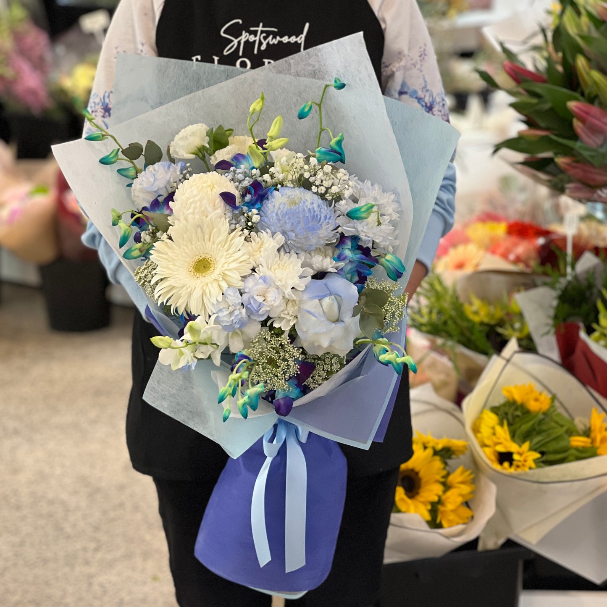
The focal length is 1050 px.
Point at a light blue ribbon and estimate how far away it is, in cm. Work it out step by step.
Location: (289, 497)
Edges: (285, 570), (286, 421)
Span in the image = sqrt((286 - 285)**2 + (570 - 421)**2) = 149 px
True span ~ 17.8 cm
Distance from the camera = focal length * true span / span in the image = 1050 * 17.8 / 149 = 125.4 cm
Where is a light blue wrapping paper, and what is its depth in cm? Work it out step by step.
Location: (226, 103)
Edges: (256, 70), (305, 428)
Span in the image = sqrt((305 - 256)**2 + (428 - 70)**2) = 361 px
True span ~ 41.0 cm
Distance from the camera = focal length * true span / span in the image = 1050 * 41.0 / 361 = 119.3 cm
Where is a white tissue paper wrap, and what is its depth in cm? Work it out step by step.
Location: (413, 525)
Edges: (431, 556), (447, 401)
Span in the image = sqrt((447 - 431)**2 + (556 - 401)**2) = 156 px
True span ~ 24.9 cm
Distance from the camera = focal length * true span / span in the image = 1050 * 24.9 / 156 = 167.6 cm
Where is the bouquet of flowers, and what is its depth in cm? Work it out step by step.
Location: (267, 278)
Edges: (254, 74), (292, 592)
Span in the image = sqrt((292 - 254)**2 + (592 - 74)**2) = 519 px
True span ~ 57.4 cm
Distance from the camera = focal length * true span / span in the image = 1050 * 57.4 / 519 = 116.1 cm
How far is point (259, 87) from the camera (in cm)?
119.7
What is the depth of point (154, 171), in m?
1.136
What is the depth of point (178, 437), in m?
1.370
